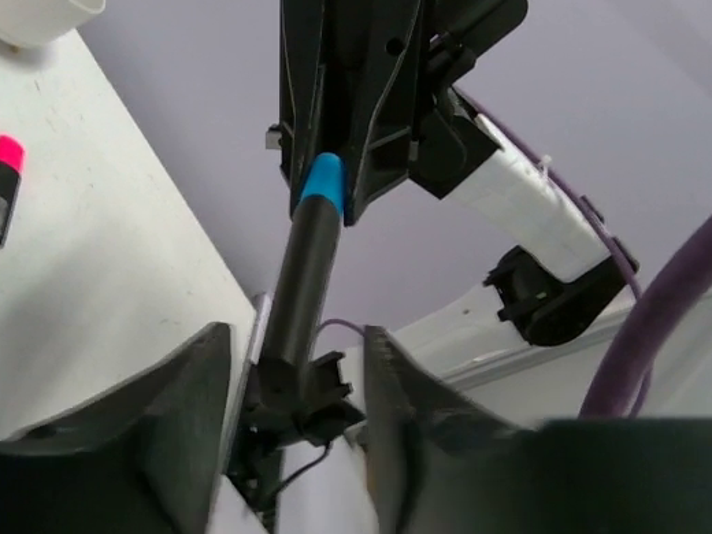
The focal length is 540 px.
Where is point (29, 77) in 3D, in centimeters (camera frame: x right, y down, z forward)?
(-32.7, -19.1, 51.4)

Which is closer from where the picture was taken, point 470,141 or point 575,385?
point 470,141

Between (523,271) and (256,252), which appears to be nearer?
(523,271)

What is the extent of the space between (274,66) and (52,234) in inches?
16.22

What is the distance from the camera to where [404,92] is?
25.5cm

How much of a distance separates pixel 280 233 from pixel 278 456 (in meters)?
0.345

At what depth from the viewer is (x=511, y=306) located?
53.7cm

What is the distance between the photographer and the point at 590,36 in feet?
2.364

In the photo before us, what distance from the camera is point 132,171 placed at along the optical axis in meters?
0.640

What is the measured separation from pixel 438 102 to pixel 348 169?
163 millimetres

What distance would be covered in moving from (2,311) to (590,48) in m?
0.738

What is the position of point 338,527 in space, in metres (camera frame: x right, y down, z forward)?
(-0.026, 0.397, 0.808)

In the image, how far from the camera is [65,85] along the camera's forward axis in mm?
570

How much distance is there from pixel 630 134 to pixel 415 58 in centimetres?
64.1

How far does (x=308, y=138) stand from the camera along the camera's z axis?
214mm

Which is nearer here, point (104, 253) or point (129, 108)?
point (104, 253)

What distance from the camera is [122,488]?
0.064m

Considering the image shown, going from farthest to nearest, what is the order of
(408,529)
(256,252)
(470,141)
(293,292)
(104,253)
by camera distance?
(256,252), (104,253), (470,141), (293,292), (408,529)

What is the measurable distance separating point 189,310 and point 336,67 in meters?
0.465

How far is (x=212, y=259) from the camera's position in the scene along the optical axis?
766 mm

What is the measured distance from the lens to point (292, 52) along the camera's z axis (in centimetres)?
22.9

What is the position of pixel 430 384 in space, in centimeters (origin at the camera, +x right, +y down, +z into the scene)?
(1.4, 2.1, 9.9)

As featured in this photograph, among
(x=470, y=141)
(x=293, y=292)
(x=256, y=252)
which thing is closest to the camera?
(x=293, y=292)
